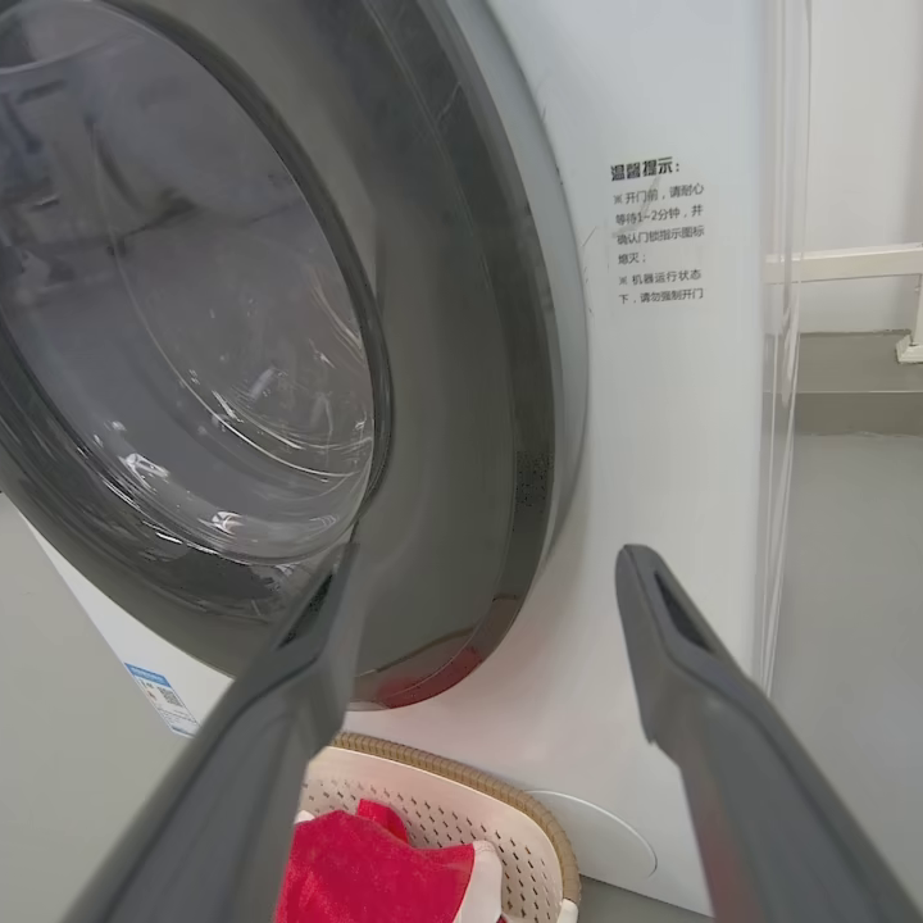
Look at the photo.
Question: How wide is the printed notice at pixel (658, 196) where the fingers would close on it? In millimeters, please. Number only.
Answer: 31

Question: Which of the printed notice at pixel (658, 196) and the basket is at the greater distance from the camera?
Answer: basket

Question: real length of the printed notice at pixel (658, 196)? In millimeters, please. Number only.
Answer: 47

